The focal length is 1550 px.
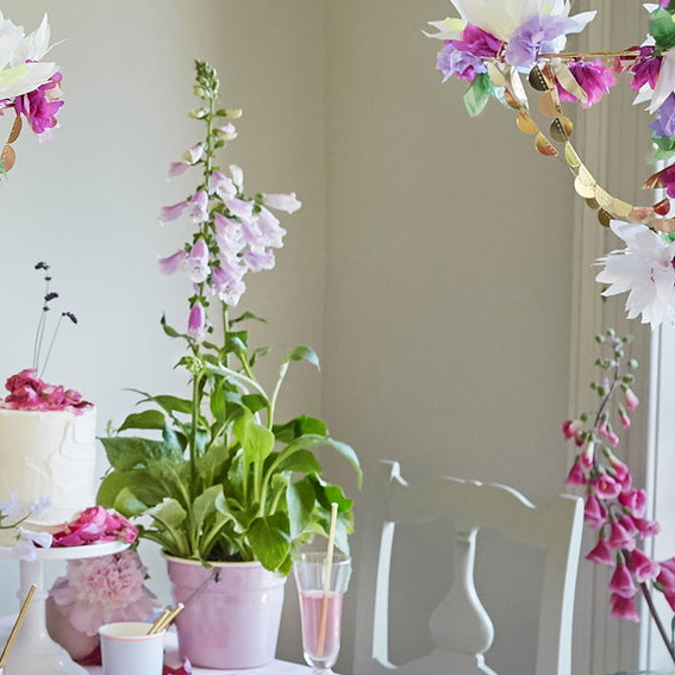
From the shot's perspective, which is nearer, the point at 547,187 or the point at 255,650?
the point at 255,650

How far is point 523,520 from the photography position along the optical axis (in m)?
2.41

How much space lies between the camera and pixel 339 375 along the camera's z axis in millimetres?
3161

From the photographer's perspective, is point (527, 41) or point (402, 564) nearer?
point (527, 41)

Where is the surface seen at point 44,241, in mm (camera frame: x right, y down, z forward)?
(-514, -169, 2688)

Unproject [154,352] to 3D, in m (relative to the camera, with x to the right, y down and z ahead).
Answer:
(-0.34, 0.03, 2.87)

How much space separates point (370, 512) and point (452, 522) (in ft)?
0.63

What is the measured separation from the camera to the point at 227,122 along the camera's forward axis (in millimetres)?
2882

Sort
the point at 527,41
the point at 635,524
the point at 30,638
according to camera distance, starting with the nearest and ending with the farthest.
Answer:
the point at 527,41 < the point at 30,638 < the point at 635,524

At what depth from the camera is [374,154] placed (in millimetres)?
3059

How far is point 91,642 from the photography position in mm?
2132

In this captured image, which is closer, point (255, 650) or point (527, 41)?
point (527, 41)

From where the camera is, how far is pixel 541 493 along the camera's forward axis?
2.79 metres

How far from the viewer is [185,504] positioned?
2159 mm

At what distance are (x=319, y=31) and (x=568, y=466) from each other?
3.37 feet

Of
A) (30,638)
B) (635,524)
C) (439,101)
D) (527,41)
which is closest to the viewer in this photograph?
(527,41)

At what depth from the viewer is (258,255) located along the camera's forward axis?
2.16m

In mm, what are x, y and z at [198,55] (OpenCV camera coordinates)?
(-265, -537, 2914)

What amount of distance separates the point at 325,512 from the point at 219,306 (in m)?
0.82

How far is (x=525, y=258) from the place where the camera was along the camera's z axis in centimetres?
280

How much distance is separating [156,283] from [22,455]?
0.85 m

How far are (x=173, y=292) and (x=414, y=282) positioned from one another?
18.6 inches

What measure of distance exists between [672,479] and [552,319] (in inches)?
14.0
